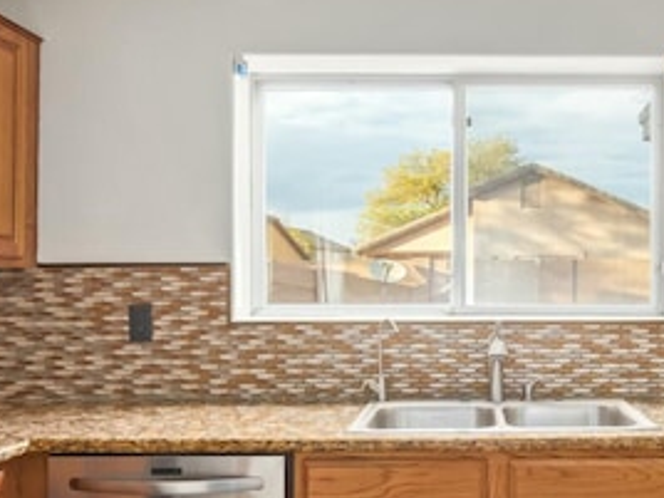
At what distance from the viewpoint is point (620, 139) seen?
2.57 meters

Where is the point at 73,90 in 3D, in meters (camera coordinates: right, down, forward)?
(-0.81, -0.51, 2.73)

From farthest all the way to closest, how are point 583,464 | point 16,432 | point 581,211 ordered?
point 581,211
point 16,432
point 583,464

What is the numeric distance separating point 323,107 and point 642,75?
1.12 meters

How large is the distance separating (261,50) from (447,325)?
1095 millimetres

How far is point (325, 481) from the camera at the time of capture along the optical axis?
1.93 m

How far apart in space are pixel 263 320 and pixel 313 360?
21 cm

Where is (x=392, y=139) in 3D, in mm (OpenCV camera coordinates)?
(225, -381, 2720)

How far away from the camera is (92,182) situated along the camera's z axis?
2712 mm

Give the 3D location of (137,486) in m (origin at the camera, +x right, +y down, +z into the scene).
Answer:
(-0.46, 0.59, 1.99)

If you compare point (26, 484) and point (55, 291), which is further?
point (55, 291)

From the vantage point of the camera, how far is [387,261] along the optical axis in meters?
2.71

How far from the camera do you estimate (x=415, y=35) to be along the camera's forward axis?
256cm

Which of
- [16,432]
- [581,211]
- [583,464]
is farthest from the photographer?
[581,211]

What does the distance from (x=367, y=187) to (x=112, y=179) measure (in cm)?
83

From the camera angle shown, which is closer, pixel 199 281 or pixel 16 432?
pixel 16 432

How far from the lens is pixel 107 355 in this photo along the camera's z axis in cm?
266

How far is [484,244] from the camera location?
264 cm

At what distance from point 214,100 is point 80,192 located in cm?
53

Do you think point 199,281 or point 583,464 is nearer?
point 583,464

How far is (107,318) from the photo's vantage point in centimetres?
267

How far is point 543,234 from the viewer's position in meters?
2.61

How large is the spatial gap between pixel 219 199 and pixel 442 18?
0.95 m
